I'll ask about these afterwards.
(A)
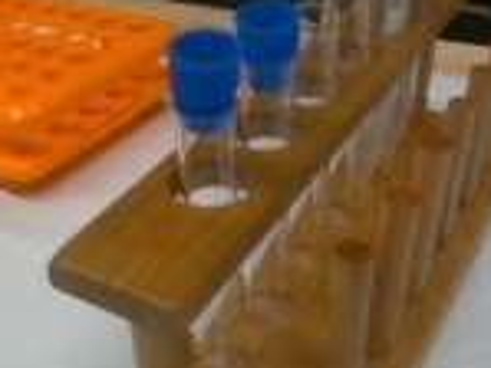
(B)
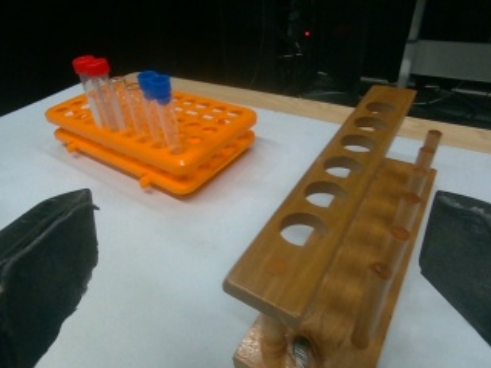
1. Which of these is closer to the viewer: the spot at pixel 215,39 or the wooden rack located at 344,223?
The wooden rack located at 344,223.
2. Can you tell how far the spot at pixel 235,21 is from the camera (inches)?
58 in.
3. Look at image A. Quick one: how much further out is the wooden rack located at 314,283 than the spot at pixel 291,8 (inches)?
3 in.
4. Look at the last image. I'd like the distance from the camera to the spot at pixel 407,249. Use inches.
9 in.
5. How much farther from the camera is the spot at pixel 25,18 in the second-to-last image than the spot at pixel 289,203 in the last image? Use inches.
9 in.
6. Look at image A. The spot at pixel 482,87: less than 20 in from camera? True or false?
True.
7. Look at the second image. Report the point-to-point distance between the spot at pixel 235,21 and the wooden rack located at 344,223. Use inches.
59 in.
